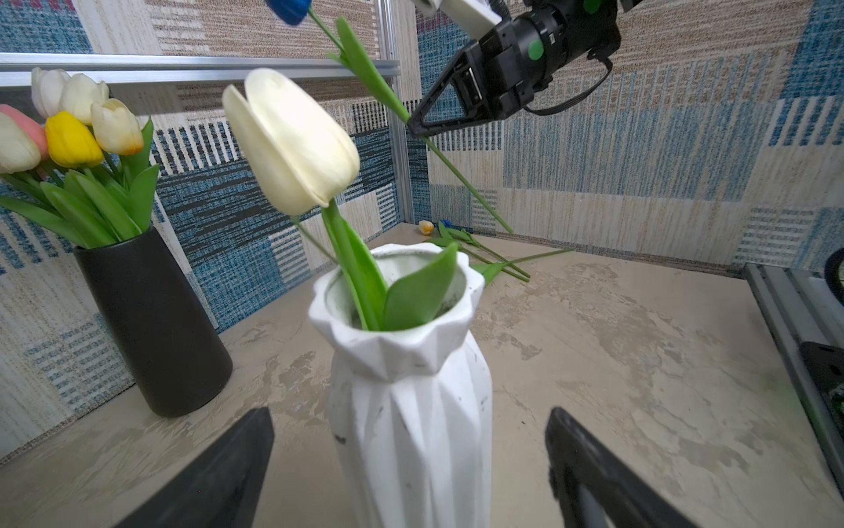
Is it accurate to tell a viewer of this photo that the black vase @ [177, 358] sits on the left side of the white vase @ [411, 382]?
yes
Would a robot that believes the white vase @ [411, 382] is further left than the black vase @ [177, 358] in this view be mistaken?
yes
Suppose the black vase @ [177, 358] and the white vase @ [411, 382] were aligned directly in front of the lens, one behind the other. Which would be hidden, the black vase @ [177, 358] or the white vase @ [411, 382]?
the black vase
